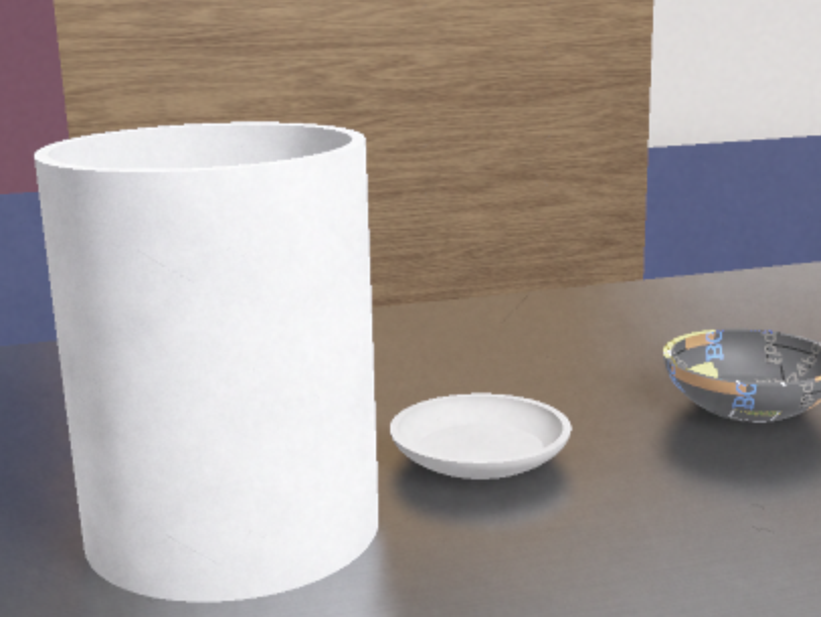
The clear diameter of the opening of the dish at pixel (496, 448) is 71 millimeters.
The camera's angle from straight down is 74 deg.
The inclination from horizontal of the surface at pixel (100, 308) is 90 deg.
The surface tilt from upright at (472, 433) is 89 deg.
